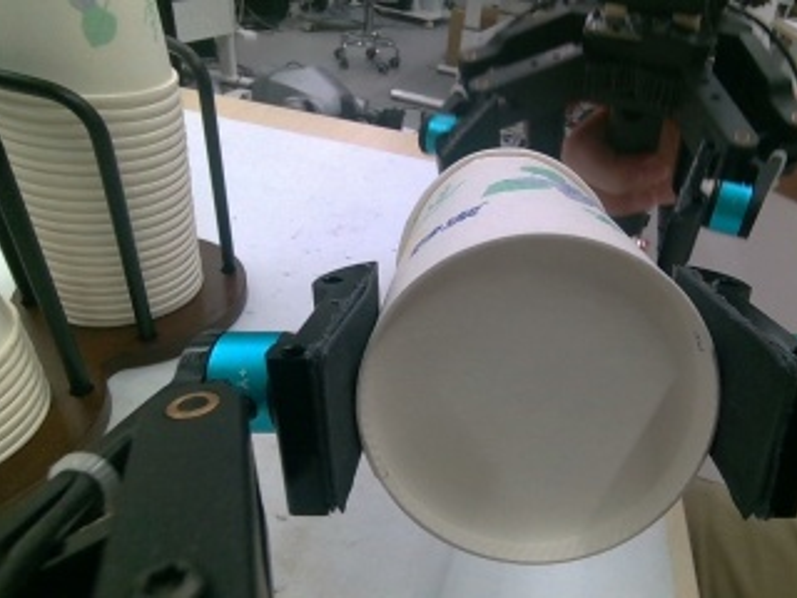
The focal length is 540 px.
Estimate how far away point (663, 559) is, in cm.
21.5
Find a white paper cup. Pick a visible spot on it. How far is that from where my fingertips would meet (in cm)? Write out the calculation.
Where the fingertips would meet: at (525, 329), depth ≈ 11.2 cm
White paper cup: at (539, 374), depth ≈ 8.0 cm
Ahead = object depth − fingertip depth = 8.0 − 11.2 = -3.2 cm
Right of the fingertips ≈ -0.1 cm
Down from the fingertips ≈ 0.5 cm
Straight-line distance = √(ahead² + right² + down²) = √((-3.2)² + (-0.1)² + 0.5²) = 3.2 cm
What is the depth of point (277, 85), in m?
1.897
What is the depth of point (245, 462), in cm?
5.9
